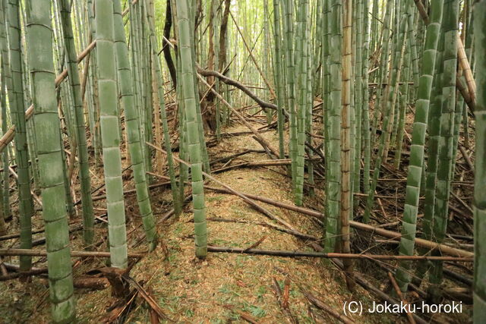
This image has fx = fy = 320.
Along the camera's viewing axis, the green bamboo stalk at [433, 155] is 6.6 feet out.
